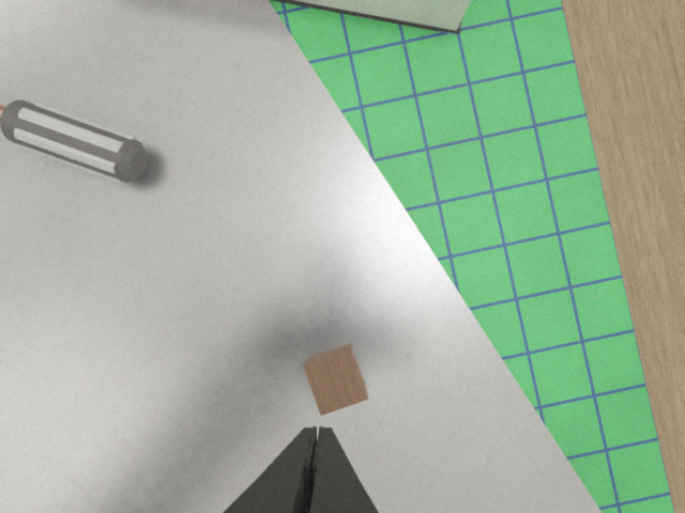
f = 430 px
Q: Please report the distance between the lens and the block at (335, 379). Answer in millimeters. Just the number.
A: 189
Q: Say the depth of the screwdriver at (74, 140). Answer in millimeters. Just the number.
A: 185
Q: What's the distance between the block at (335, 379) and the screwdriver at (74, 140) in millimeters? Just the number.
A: 155
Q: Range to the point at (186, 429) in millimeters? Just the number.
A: 204
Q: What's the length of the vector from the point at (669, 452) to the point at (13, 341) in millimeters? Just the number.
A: 1093
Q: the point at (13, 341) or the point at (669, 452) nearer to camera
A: point at (13, 341)
